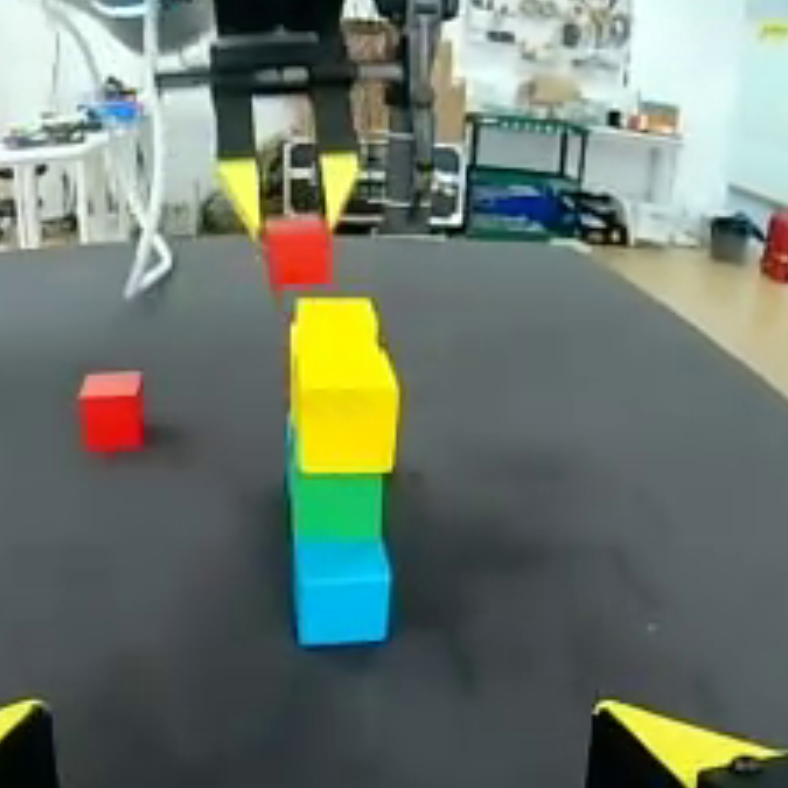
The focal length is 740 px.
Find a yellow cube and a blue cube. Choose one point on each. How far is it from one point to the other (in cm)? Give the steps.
Yellow cube: pixel (344, 376), depth ≈ 22.6 cm
Blue cube: pixel (344, 586), depth ≈ 23.7 cm
Offset in the image plane ≈ 6.7 cm
Depth offset = 23.7 − 22.6 = 1.1 cm
Total distance = √(offset in the image plane² + depth offset²) = √(6.7² + 1.1²) = 6.8 cm
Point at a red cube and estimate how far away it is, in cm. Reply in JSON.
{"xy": [110, 401], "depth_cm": 35.2}
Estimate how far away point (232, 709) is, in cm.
22.1
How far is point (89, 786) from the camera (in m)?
0.190
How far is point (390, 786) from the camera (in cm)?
19.8
